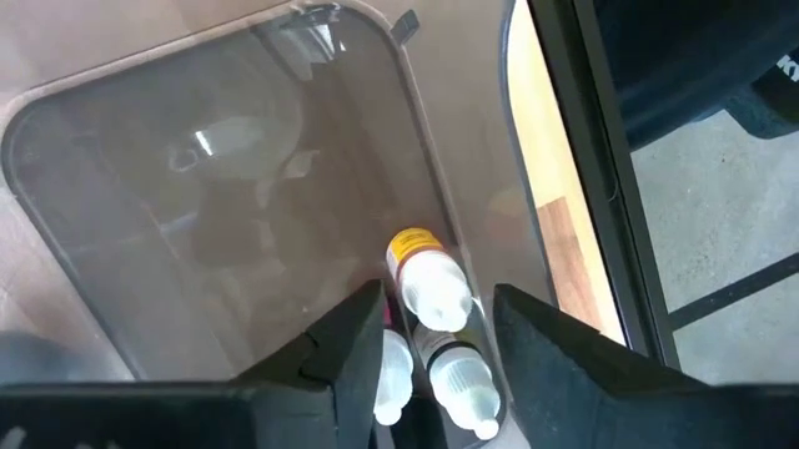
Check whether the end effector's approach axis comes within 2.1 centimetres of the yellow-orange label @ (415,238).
yes
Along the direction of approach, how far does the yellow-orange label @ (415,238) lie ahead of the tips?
about 2.2 centimetres
